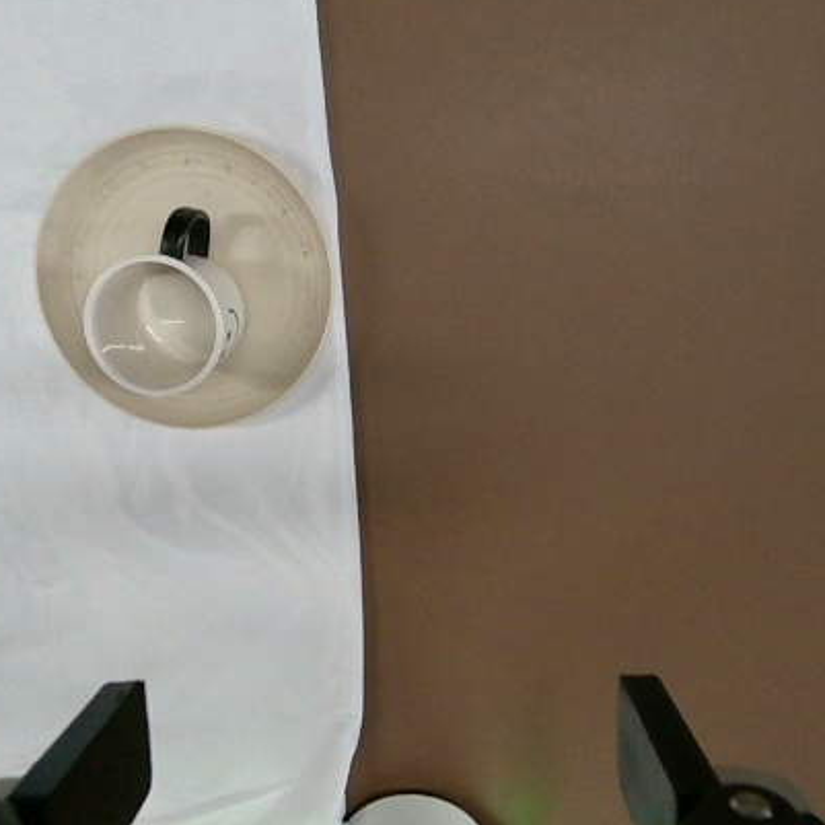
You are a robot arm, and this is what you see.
Suppose the plate @ (110, 208) and a cup placed at the exact middle of the image trade positions. Which way does the plate @ (110, 208) travel, right or left?
right
Which half of the photo could you skip when looking for the cup, left or right?
right
Which side should I shove the cup from, left or right, so it slides out of the frame across the closer side edge?
right
Compared with panning left, does panning the camera right carry less or more chance of the plate @ (110, 208) blocking the middle of the view?
less
